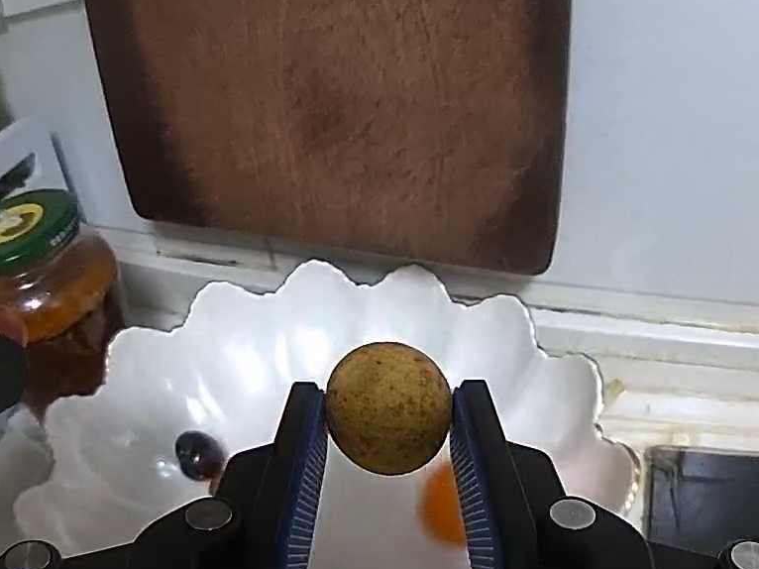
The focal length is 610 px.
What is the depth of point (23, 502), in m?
0.230
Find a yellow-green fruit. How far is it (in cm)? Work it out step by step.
Position in the image: (386, 399)
Edge pixels: (388, 342), (388, 474)
Size in the image = 474 − 342 = 132 px
Actual size ≈ 2.6 cm
Depth = focal length × actual size ÷ size in the image = 610 × 2.6 ÷ 132 = 12.0 cm
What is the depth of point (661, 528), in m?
0.264
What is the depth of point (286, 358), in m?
0.361
